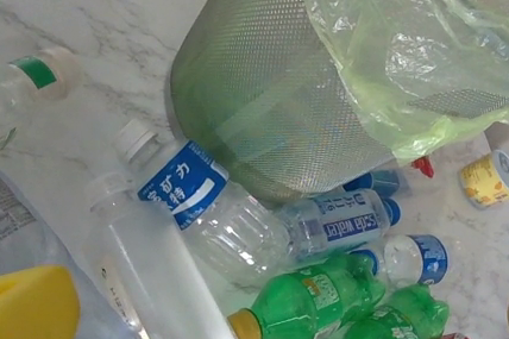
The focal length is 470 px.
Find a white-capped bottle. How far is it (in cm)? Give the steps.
Position in the image: (231, 230)
Edges: (121, 130), (275, 271)
Span in pixels = √((275 − 121)² + (271 − 130)²) = 209 px
Physical span ≈ 16.7 cm
Distance from the camera = focal length × physical span / span in pixels = 470 × 16.7 / 209 = 37.6 cm
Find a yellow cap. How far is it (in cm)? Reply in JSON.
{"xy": [244, 321], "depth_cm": 34.7}
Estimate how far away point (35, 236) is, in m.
0.277
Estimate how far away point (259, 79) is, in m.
0.340
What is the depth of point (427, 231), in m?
0.608
